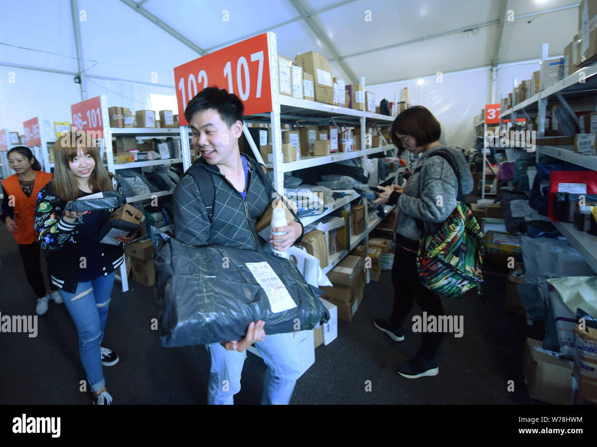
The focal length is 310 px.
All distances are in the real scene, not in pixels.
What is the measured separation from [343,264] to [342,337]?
2.07 feet

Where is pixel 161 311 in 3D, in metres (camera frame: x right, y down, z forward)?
(-0.38, 0.24, 0.84)

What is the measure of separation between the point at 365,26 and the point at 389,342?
7.86 meters

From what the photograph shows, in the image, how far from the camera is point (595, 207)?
1.59 metres

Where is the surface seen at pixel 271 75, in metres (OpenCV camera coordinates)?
(-0.15, -0.81, 1.66)

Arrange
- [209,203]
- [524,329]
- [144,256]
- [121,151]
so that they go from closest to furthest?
[209,203], [524,329], [144,256], [121,151]

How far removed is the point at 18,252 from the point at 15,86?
4473 mm

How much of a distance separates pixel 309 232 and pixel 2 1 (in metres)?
8.33

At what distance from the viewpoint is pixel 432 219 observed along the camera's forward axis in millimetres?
1602

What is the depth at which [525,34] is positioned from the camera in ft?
24.0

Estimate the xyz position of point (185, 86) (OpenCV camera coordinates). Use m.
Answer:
(-0.79, -0.96, 2.14)

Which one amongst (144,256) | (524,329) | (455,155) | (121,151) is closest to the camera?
(455,155)

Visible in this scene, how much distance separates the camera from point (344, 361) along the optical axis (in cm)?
210

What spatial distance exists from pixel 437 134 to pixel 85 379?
2.70m

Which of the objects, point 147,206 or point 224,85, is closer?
point 224,85

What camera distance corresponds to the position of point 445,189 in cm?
156

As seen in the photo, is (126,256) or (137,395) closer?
(137,395)

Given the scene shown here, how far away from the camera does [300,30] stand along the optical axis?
7.70 m

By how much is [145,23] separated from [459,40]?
26.9 feet

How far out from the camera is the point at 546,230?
2.43m

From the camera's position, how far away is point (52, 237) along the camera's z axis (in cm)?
143

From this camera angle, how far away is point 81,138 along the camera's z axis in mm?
1630
